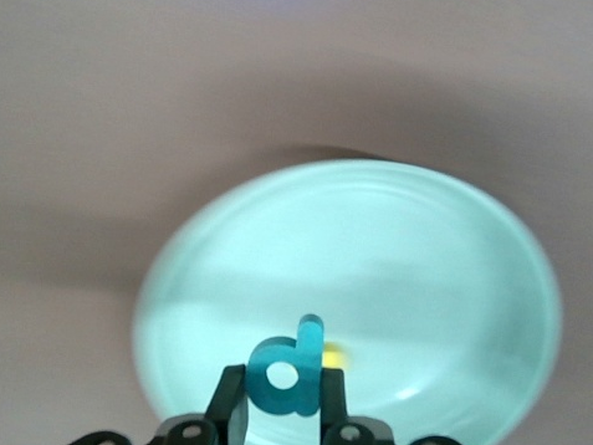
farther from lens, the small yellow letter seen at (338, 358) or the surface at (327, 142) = the small yellow letter seen at (338, 358)
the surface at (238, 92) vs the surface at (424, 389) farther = the surface at (424, 389)
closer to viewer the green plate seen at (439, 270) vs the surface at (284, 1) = the surface at (284, 1)
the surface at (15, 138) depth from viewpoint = 21.5 cm
